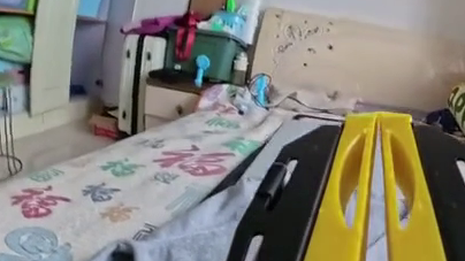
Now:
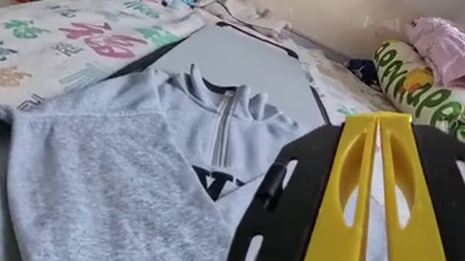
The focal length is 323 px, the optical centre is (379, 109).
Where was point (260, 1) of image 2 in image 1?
[328, 85]
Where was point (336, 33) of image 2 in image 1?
[407, 93]
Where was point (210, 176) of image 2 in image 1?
out of view
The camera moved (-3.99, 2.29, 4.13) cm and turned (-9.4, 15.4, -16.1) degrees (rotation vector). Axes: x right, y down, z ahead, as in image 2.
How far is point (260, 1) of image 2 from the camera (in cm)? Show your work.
Same point in image 1: (328, 85)
Lens distortion: too large to triangulate
Estimated depth ≈ 236.4 cm
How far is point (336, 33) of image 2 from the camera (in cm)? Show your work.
Same point in image 1: (407, 93)
Lens distortion: small
With the camera's turn undone = (407, 93) rotated by (9.4, -15.4, 16.1) degrees = (331, 35)
Shift in x = 331 − 336 = -5 px, too small to triangulate
Estimated depth ≈ 266.9 cm
